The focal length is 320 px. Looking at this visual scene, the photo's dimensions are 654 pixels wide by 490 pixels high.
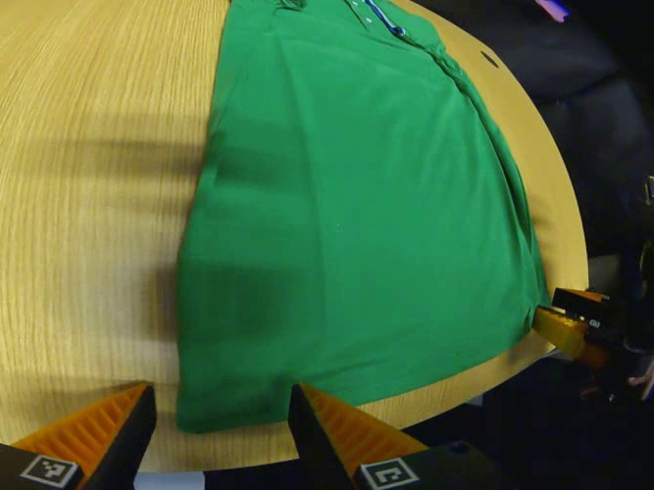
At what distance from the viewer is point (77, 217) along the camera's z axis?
0.11 m

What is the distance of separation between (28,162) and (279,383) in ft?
0.61

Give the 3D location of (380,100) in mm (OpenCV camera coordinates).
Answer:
(50, -127, 222)

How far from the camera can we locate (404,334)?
0.599 ft

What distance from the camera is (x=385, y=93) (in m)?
0.23

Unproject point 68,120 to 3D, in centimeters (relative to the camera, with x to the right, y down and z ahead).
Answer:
(-13.2, -8.4, 11.5)

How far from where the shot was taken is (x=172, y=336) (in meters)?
0.12

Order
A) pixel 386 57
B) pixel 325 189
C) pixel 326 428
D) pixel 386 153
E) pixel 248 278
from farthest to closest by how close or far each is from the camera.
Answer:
1. pixel 386 57
2. pixel 386 153
3. pixel 325 189
4. pixel 248 278
5. pixel 326 428

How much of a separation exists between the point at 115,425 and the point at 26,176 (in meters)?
0.14

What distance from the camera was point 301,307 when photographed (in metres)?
0.15

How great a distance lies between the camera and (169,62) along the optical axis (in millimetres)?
152

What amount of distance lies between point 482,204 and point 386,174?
0.368 feet

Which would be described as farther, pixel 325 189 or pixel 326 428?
pixel 325 189

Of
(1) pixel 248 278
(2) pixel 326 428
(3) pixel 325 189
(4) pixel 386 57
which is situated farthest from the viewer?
(4) pixel 386 57

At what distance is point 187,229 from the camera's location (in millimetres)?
134

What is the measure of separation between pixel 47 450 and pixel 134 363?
6.5 centimetres

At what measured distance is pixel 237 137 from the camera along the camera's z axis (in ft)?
0.51

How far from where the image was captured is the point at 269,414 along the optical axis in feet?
0.44

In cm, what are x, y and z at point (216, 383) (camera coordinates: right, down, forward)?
(-4.7, 7.3, 12.4)

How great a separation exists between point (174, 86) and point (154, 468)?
0.24 m

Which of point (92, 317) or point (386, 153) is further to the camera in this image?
point (386, 153)

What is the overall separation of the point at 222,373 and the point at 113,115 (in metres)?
0.17
